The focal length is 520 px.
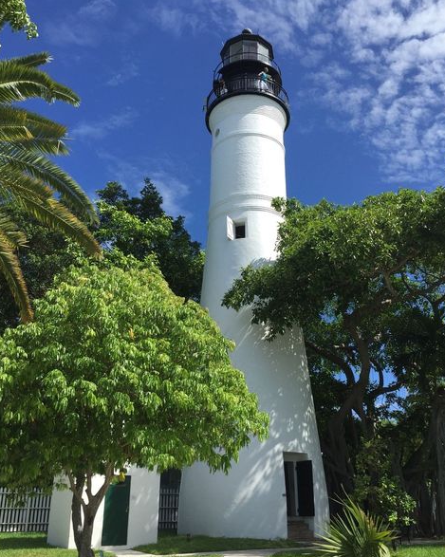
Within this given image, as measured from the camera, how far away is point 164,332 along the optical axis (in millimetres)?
9106

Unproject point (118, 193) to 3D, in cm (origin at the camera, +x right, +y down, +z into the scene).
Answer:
(-516, -421, 2585)

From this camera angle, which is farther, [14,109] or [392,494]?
[392,494]

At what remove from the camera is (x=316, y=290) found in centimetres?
1596

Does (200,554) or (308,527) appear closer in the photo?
(200,554)

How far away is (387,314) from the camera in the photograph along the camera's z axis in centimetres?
2049

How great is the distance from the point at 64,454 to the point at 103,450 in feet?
1.87

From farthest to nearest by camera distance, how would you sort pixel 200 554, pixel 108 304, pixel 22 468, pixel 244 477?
pixel 244 477 > pixel 200 554 > pixel 108 304 > pixel 22 468

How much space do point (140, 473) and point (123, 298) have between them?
8.71 metres

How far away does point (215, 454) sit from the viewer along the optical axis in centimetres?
888

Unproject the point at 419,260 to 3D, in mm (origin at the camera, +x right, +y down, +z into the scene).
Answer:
(6558, -597, 17322)

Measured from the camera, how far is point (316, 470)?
17.1 m

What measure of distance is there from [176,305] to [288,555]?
281 inches

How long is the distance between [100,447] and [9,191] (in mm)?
5061

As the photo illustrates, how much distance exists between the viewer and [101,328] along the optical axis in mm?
8291

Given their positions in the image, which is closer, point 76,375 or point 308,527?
point 76,375

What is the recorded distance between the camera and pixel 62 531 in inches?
571

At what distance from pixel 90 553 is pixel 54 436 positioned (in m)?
2.29

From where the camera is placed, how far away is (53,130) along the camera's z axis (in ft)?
33.7

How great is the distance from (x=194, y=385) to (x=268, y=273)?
9.35 m

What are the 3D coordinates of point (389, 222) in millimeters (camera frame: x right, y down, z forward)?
(4981, -1668, 15569)

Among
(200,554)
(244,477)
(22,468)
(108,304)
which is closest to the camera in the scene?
(22,468)

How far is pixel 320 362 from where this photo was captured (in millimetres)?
23058
